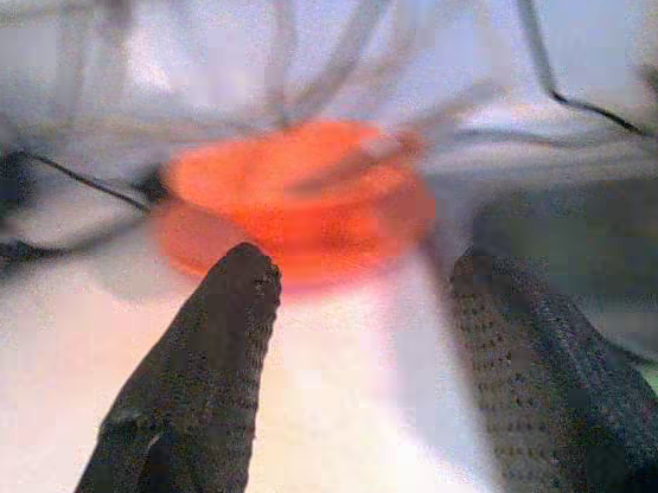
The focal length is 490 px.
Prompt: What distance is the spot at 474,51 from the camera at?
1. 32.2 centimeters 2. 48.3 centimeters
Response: 2. 48.3 centimeters

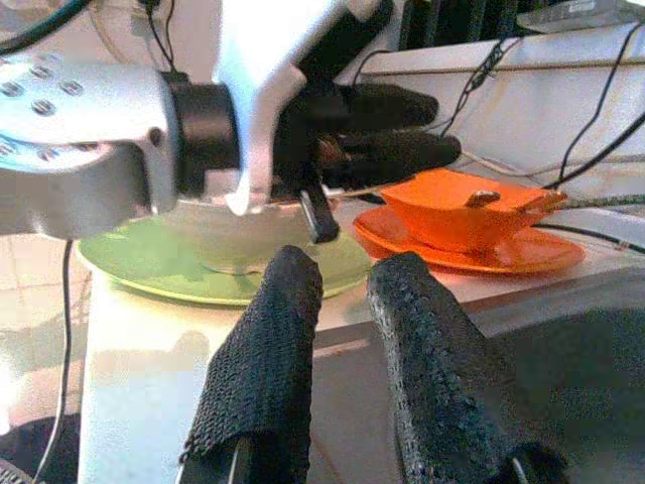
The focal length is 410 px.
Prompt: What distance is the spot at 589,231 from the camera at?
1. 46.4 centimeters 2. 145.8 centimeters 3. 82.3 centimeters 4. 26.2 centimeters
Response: 1. 46.4 centimeters

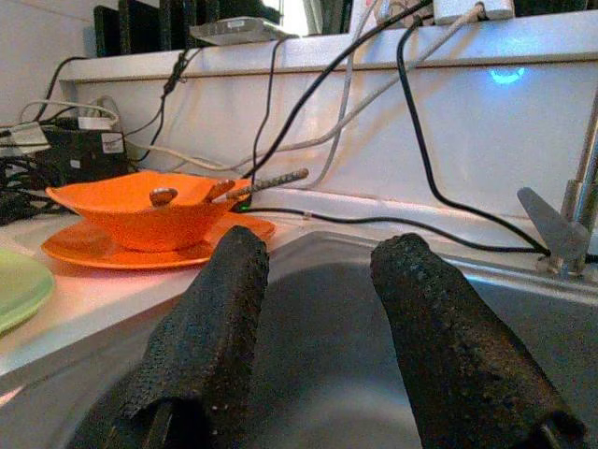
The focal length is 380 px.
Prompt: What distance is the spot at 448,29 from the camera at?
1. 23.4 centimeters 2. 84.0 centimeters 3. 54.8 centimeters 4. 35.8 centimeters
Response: 4. 35.8 centimeters

